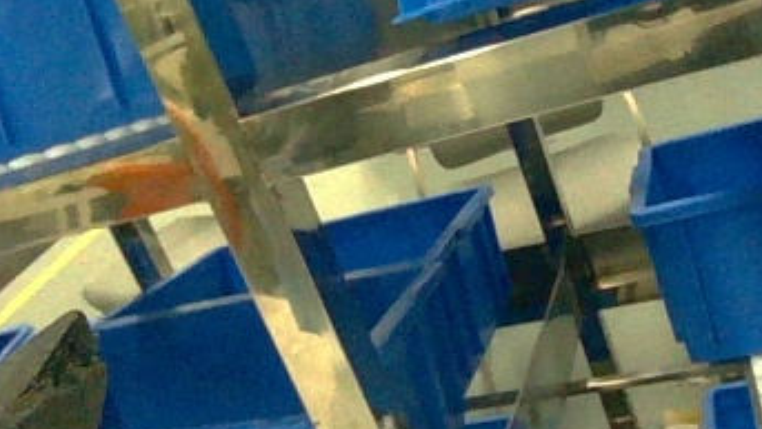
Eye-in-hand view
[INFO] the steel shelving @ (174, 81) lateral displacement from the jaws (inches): 5 left
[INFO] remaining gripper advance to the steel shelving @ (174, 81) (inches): 12
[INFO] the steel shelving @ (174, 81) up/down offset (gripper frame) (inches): 5 down
